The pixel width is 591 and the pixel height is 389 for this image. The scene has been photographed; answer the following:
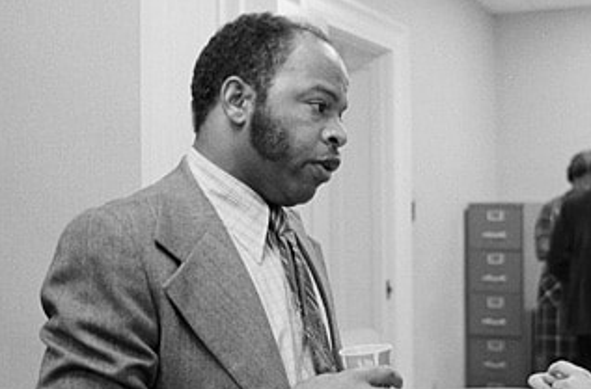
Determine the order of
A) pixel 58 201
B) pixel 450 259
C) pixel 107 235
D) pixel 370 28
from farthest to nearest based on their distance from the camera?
pixel 450 259 → pixel 370 28 → pixel 58 201 → pixel 107 235

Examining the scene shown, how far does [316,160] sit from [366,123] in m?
3.65

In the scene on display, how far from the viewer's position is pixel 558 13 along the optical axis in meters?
6.67

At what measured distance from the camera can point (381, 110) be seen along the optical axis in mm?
4989

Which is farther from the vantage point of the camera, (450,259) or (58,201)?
(450,259)

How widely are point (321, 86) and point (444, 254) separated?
4.54 meters

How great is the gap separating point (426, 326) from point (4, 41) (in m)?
3.83

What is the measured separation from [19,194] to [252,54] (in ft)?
2.70

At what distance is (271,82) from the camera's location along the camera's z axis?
4.55ft

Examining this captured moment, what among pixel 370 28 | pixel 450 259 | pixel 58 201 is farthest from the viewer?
pixel 450 259

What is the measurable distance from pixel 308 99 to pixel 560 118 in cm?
566

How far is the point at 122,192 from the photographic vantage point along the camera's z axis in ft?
6.15

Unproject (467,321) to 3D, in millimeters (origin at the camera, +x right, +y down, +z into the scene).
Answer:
(1099, 813, 6085)

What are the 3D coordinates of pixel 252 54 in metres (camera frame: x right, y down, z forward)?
(-0.06, -0.20, 1.40)

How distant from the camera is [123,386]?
1229mm

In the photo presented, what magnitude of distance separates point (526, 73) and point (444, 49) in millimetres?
1255

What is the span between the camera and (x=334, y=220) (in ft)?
16.4

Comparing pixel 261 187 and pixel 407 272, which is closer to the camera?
pixel 261 187

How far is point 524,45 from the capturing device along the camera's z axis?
6813 mm

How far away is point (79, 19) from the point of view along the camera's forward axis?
1.94m

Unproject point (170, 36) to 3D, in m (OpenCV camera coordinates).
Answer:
(-0.23, -0.30, 1.86)

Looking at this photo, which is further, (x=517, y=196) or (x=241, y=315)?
(x=517, y=196)

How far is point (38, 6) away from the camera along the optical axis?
200 centimetres
